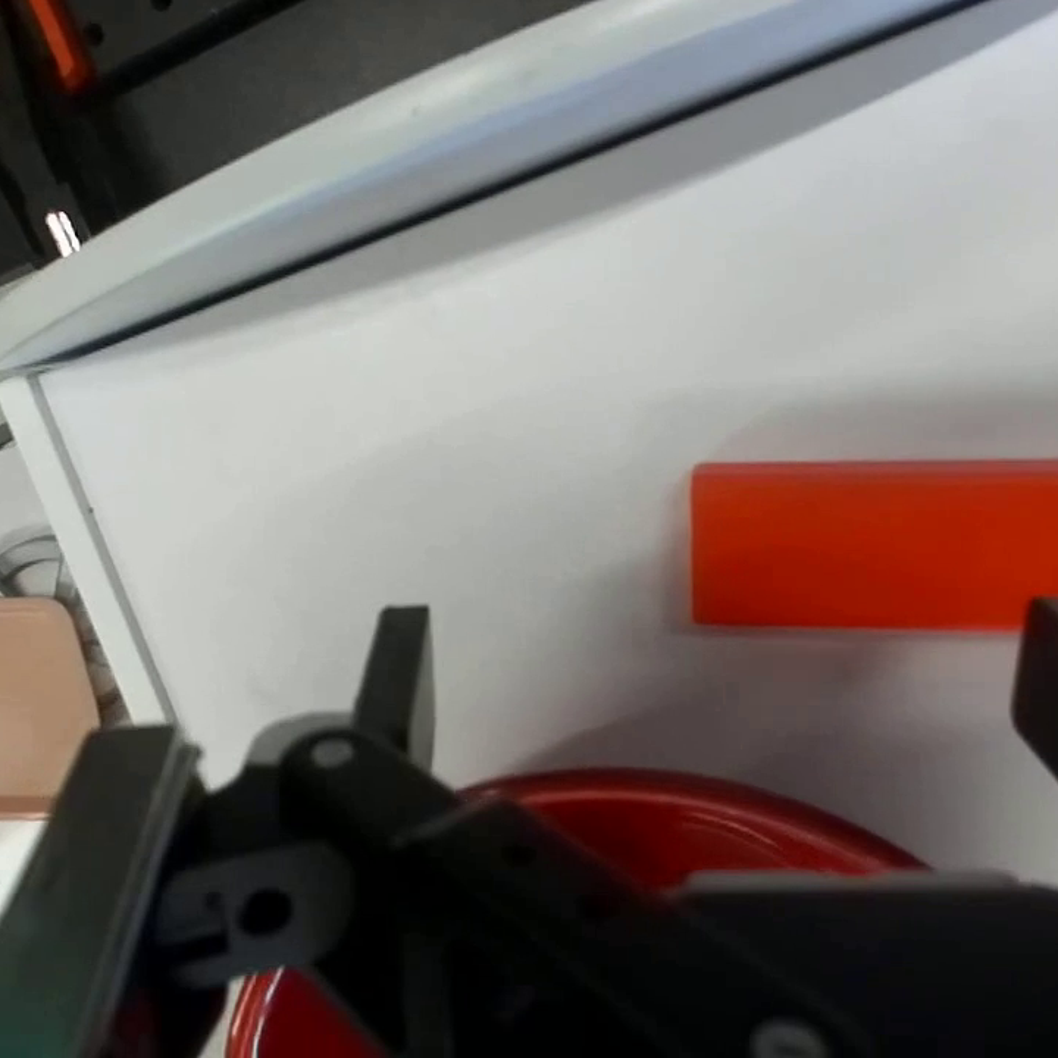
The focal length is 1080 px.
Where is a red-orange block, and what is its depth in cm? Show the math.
Location: (966, 548)
Opposite edges: (971, 460), (971, 631)
Span in pixels = 631 - 460 = 171 px
Real span ≈ 3.1 cm
Depth = focal length × real span / span in pixels = 1080 × 3.1 / 171 = 19.6 cm
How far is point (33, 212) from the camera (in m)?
0.319
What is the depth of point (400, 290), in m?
0.217
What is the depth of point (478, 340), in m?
0.216
